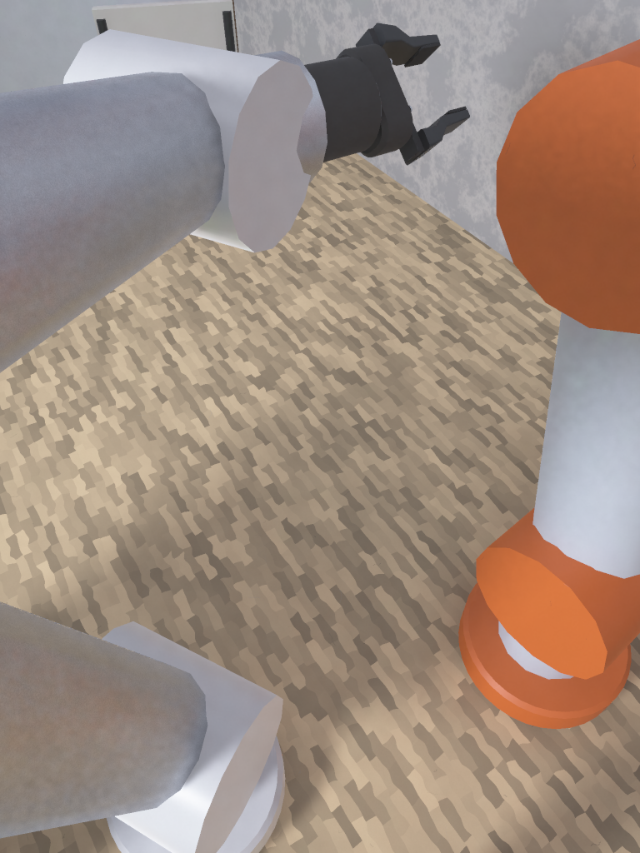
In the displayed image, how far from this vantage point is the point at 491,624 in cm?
57.0

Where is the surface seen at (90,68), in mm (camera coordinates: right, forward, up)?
(-125, 355, 195)

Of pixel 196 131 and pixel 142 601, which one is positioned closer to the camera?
pixel 196 131

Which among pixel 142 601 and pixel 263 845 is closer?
pixel 263 845

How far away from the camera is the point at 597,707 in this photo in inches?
20.68

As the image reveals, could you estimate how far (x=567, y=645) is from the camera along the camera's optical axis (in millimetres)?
441

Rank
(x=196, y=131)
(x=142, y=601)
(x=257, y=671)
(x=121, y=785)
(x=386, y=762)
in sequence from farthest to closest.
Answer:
(x=142, y=601) → (x=257, y=671) → (x=386, y=762) → (x=196, y=131) → (x=121, y=785)

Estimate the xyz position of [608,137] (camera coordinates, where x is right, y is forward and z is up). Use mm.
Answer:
(108, 245, 108)

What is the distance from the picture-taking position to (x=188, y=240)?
1025 mm

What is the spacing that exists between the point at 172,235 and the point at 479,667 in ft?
1.425

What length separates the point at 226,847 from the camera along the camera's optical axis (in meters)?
0.465

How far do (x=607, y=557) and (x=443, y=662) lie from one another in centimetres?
23.0

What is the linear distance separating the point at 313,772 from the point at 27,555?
35.3 cm

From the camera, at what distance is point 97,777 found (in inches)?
10.05

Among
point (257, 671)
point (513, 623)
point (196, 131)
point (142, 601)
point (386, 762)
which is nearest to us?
point (196, 131)

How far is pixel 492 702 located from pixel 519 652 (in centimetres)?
5.6

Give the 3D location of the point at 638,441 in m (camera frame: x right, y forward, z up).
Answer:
(0.167, 0.341, -0.008)

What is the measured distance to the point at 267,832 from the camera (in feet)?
1.570

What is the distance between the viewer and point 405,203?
1.086m

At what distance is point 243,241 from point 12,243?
0.663 feet

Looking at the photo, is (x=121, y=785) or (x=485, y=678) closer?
(x=121, y=785)

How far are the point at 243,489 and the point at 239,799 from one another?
34.4 cm

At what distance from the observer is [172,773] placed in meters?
0.334
